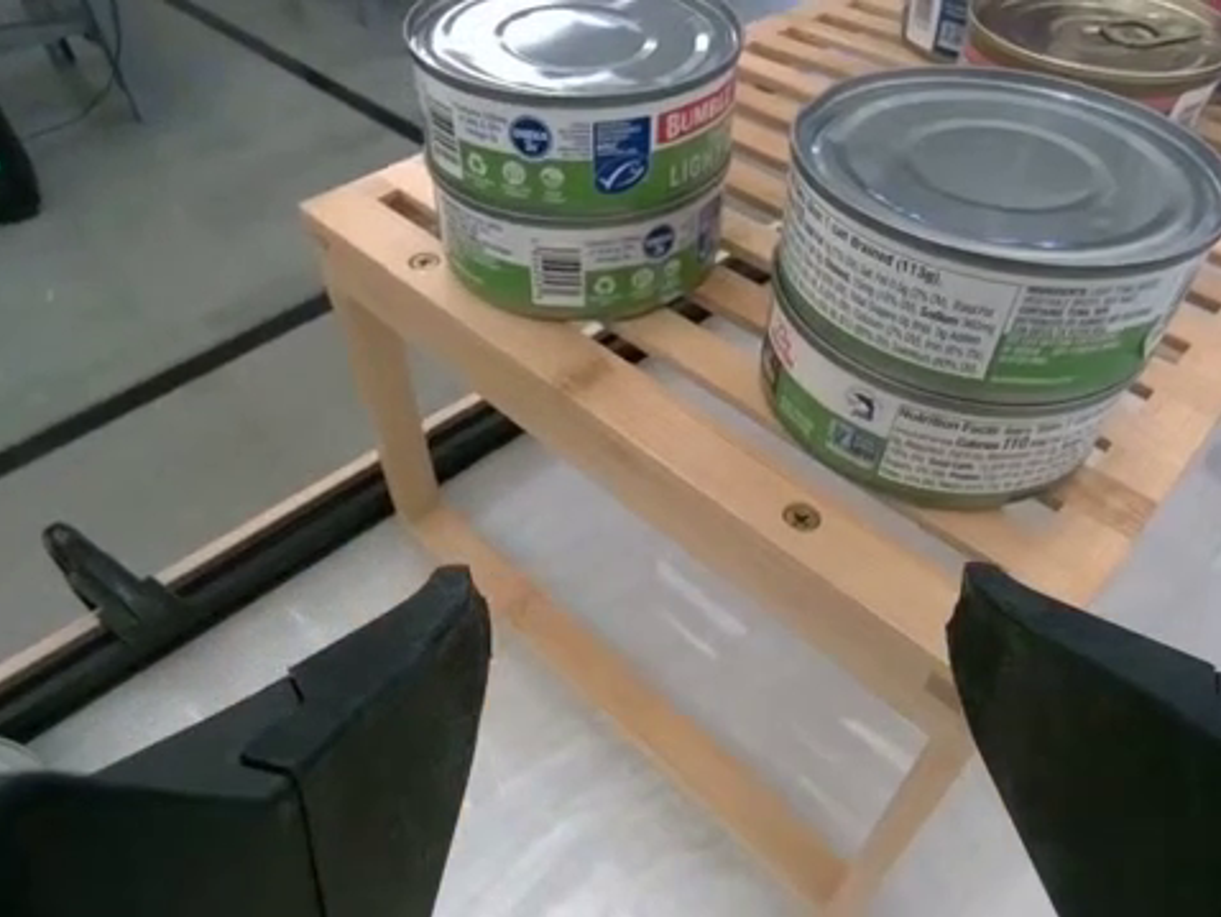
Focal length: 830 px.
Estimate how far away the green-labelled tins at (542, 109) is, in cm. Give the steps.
Physical size ≈ 7.5 cm
Edge pixels: (422, 109), (731, 109)
Apparent size = 731 - 422 = 309 px
Distance = focal length · physical size / apparent size = 830 · 7.5 / 309 = 20.1 cm
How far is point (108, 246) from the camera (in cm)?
193.4
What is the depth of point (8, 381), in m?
1.616
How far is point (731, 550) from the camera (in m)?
0.193
